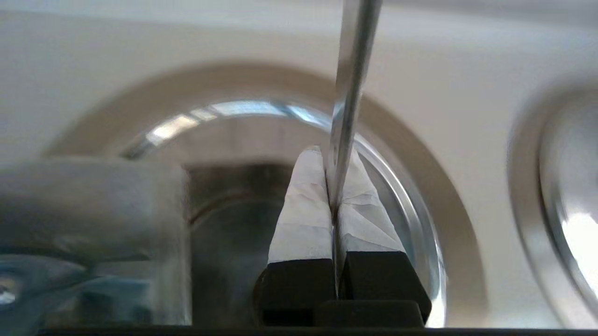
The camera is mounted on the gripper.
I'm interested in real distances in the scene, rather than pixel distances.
How far would I have to move to get from the spot at column 560, row 308 to the spot at column 568, row 263 in a straight line?

3.5 cm.

Which has more distance from the camera: the spot at column 560, row 308 or the spot at column 574, row 80?

The spot at column 574, row 80.

I'd like to know which is nearer the camera: the spot at column 465, row 54 or the spot at column 208, row 179.

The spot at column 208, row 179.

Give me the range from the camera to the spot at column 273, row 150.

22.8 cm.

